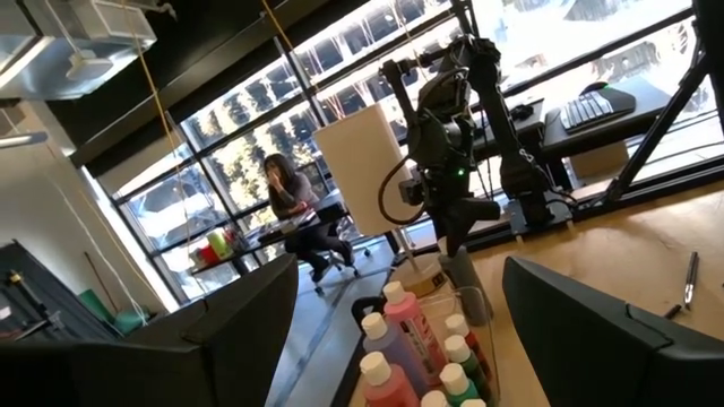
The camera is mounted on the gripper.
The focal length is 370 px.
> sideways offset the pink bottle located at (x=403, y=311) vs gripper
4.1 centimeters right.
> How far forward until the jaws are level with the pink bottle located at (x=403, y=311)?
33.4 centimeters.
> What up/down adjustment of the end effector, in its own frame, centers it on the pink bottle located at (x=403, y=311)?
25.5 centimeters down.
